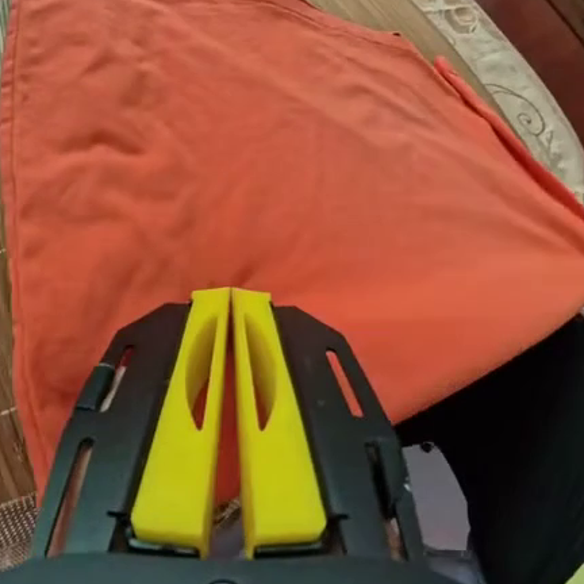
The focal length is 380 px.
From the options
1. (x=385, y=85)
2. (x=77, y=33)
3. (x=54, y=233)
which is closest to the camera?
(x=54, y=233)

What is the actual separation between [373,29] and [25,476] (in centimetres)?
59.5

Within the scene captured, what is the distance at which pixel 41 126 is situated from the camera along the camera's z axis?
0.501ft

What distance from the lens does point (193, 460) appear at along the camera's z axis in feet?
0.229

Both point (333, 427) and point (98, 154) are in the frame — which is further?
point (98, 154)

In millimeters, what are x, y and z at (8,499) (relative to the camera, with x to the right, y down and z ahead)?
(-100, 77, 101)

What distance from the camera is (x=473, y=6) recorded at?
0.687 m

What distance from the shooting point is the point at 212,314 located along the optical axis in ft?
0.366

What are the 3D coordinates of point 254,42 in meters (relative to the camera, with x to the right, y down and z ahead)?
(-0.022, -0.191, 0.258)

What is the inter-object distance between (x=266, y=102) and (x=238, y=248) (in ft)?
0.374

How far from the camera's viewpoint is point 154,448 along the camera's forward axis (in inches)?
2.77

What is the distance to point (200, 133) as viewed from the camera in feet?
0.643

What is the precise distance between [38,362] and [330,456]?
0.372 feet

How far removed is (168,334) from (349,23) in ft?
1.414

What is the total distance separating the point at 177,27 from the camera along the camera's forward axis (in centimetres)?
22.2

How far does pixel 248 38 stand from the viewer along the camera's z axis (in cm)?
25.6

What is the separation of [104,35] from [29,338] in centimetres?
19.5

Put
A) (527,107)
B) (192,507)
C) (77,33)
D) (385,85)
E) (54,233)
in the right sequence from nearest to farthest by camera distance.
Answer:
(192,507) < (54,233) < (77,33) < (385,85) < (527,107)

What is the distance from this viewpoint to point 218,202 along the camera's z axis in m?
0.188

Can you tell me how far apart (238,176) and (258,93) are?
0.077 meters

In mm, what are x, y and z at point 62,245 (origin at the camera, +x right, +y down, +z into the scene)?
(-95, -20, 140)

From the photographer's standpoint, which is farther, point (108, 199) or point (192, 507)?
point (108, 199)

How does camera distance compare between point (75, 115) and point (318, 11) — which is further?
point (318, 11)
